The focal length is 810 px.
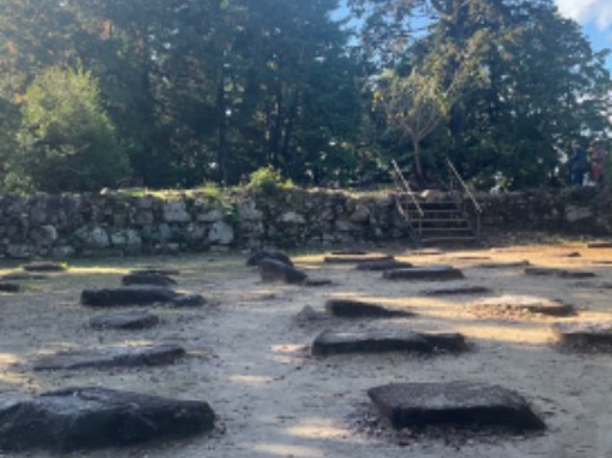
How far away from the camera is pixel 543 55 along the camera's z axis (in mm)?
28477

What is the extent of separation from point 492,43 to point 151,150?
12096 mm

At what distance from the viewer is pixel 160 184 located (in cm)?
2463

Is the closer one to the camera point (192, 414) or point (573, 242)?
point (192, 414)

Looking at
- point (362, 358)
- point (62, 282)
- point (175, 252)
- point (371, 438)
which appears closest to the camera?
point (371, 438)

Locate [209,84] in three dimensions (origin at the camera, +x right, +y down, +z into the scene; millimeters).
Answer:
(-3025, -4572, 25722)

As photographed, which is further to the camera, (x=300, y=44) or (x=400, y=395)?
(x=300, y=44)

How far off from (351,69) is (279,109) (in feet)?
9.26

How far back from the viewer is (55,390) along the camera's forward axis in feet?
12.6

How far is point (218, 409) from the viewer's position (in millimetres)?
3899

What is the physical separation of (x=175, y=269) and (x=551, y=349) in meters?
7.98

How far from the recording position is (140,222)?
1577 cm

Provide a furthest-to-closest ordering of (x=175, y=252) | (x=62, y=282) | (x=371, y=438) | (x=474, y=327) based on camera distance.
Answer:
(x=175, y=252)
(x=62, y=282)
(x=474, y=327)
(x=371, y=438)

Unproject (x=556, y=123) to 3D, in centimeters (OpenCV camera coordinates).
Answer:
(858, -361, 2765)

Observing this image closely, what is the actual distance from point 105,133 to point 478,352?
14.6 m

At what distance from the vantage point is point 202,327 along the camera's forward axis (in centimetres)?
645

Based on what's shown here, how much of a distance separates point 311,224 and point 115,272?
21.5ft

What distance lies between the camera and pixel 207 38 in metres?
24.6

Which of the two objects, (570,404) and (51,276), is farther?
(51,276)

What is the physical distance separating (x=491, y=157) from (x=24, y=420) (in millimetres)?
24714

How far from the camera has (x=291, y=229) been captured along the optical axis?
1711 cm

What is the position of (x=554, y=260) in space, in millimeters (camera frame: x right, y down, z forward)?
(3869, 493, 12554)

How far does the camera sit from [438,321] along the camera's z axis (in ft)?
20.9
